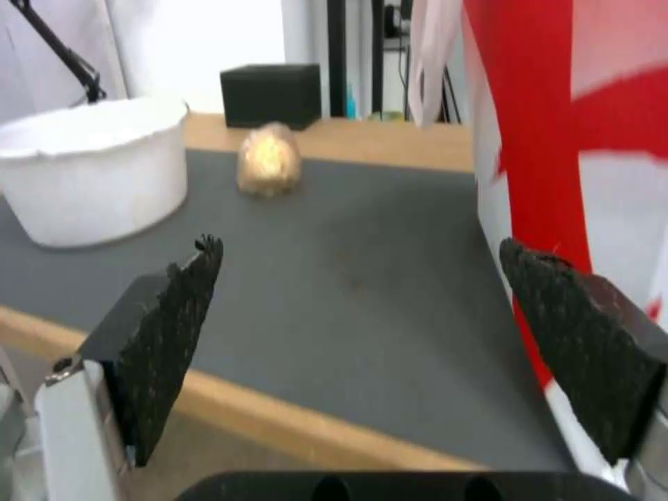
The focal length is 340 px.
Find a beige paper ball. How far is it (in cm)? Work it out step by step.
Pixel: (270, 158)
Edge pixels: (238, 159), (300, 159)
Span in pixels = 300 - 238 = 62 px
Physical span: about 8.8 cm
Depth = focal length * physical span / span in pixels = 340 * 8.8 / 62 = 48.3 cm
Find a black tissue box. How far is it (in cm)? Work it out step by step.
Pixel: (261, 92)
Edge pixels: (223, 97), (320, 97)
Span in pixels = 320 - 223 = 97 px
Physical span: about 22.5 cm
Depth = focal length * physical span / span in pixels = 340 * 22.5 / 97 = 78.9 cm
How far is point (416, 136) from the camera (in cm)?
70.1
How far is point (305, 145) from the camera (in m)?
0.680
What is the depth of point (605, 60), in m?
0.144
